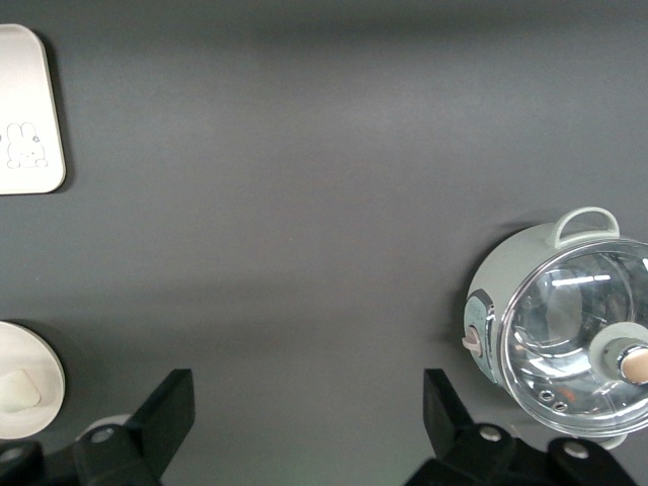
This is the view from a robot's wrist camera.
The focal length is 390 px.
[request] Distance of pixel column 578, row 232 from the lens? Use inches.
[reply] 19.2
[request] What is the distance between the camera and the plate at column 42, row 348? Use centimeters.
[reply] 59.3
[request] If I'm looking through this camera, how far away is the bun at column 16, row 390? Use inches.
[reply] 24.0
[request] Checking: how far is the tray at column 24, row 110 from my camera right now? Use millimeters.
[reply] 543
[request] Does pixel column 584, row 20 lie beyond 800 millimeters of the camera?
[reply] nope
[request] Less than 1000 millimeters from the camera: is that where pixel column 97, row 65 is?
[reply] yep
